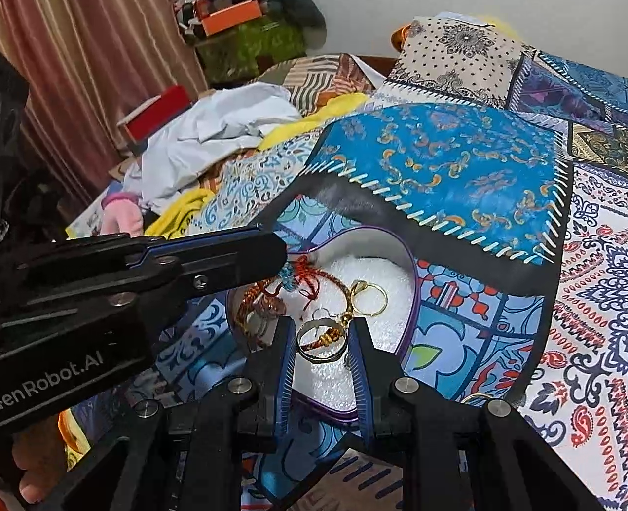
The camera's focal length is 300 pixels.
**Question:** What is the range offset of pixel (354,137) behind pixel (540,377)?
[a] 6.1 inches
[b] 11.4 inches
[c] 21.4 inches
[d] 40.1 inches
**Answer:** a

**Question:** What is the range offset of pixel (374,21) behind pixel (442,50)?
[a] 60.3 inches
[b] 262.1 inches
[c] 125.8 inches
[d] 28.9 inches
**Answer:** d

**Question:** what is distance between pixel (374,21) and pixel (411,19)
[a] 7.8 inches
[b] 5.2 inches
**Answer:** a

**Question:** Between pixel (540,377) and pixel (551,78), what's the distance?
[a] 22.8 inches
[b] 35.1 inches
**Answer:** a

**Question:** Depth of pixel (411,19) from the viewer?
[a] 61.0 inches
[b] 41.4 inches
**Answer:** b

